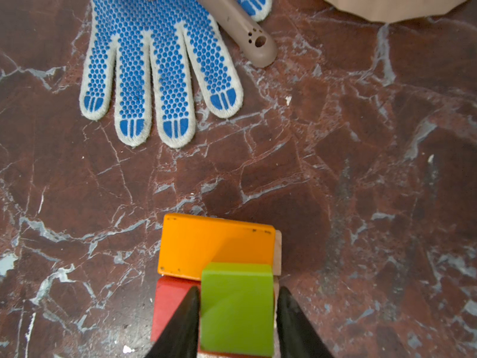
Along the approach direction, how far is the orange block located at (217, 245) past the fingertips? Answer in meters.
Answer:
0.016 m
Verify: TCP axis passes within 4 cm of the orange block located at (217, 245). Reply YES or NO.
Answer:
YES
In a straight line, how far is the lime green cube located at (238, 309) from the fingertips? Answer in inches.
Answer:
0.4 in
